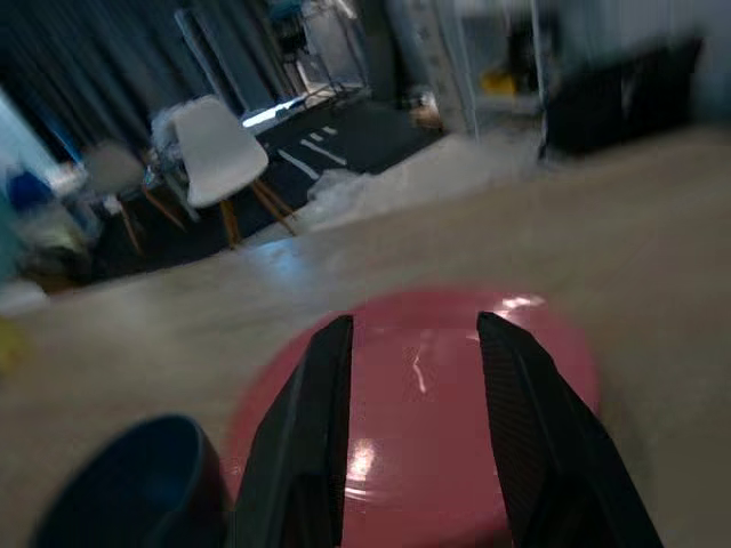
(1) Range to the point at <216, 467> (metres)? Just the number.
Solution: 0.215
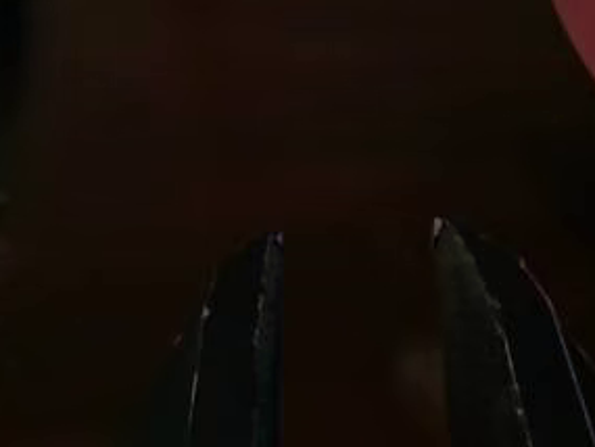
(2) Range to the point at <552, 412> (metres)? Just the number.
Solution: 0.078
